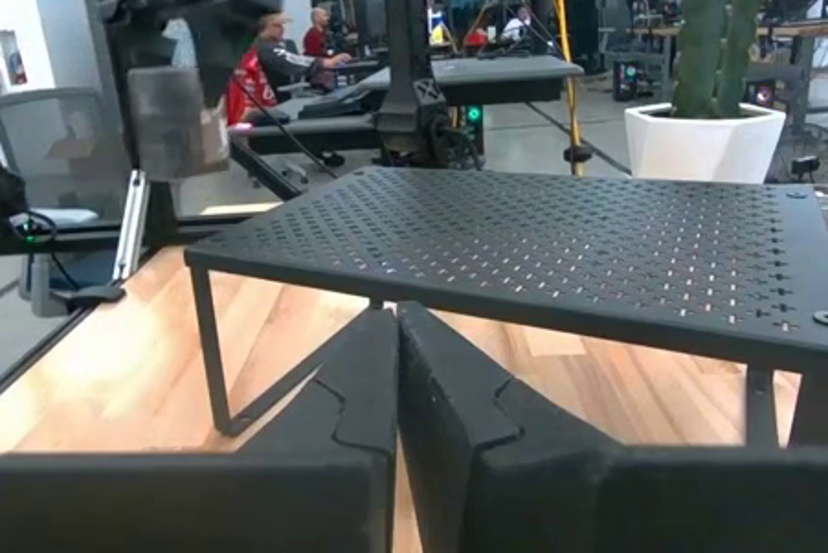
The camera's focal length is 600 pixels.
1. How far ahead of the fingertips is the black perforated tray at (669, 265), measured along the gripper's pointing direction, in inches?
6.0 inches
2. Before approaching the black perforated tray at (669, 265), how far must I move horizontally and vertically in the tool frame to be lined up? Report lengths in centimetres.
right: 13.9 centimetres, then down: 5.6 centimetres
